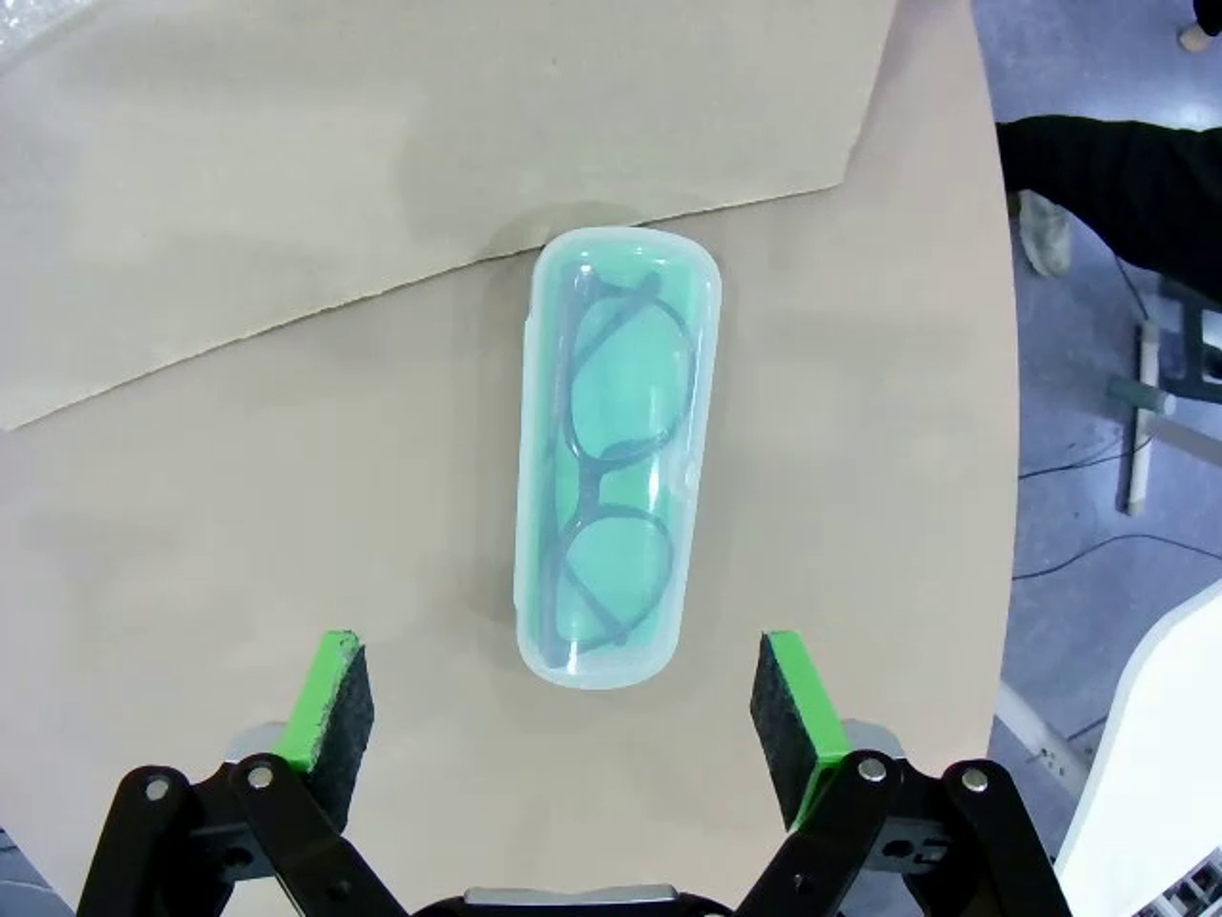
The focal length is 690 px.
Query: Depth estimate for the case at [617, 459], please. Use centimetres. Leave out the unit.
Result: 22.4
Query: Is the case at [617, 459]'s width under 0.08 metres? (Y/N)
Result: Y
